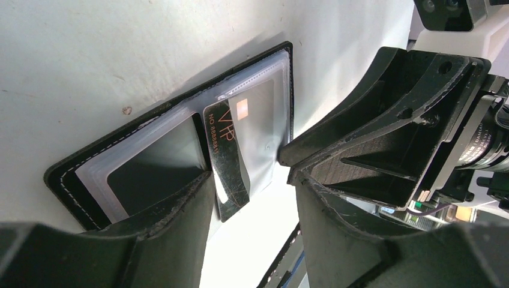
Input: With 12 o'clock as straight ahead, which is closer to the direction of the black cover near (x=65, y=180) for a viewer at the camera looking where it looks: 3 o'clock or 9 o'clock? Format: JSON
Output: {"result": "9 o'clock"}
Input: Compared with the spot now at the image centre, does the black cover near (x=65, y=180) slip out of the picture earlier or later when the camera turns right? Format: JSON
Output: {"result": "earlier"}
